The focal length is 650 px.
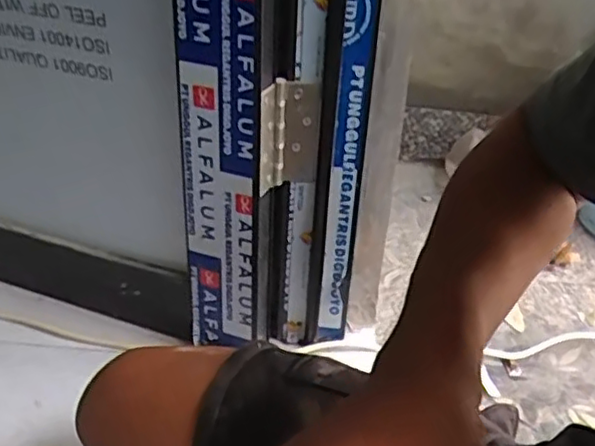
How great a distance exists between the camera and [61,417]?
64.2 centimetres

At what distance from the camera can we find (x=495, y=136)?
433 mm

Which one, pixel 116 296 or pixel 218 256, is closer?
pixel 218 256

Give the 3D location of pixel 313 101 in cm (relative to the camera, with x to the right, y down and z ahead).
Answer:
(1.4, -10.9, 58.7)

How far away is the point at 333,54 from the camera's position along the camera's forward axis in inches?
22.00

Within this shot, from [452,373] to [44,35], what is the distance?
0.495 metres

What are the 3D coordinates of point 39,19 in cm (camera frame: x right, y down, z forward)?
(-23.2, -18.3, 59.1)

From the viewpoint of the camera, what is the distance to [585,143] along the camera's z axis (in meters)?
0.358

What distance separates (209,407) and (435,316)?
0.192 meters

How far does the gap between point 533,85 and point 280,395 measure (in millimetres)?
1134

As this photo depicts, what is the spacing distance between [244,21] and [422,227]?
2.674 feet

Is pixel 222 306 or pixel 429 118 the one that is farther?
pixel 429 118

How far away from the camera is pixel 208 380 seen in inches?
18.36

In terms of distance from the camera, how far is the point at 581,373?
936 mm

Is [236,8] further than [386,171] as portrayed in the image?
No

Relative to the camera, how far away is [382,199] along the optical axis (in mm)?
688

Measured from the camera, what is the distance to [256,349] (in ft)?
1.630

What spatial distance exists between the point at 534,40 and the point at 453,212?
3.338 ft

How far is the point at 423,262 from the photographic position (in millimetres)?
379

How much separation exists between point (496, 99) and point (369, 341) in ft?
2.685

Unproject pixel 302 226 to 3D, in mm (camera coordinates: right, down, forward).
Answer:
(5, 4, 663)

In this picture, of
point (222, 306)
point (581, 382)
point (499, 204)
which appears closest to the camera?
point (499, 204)

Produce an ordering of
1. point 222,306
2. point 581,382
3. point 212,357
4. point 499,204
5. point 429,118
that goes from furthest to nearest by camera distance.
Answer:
point 429,118
point 581,382
point 222,306
point 212,357
point 499,204
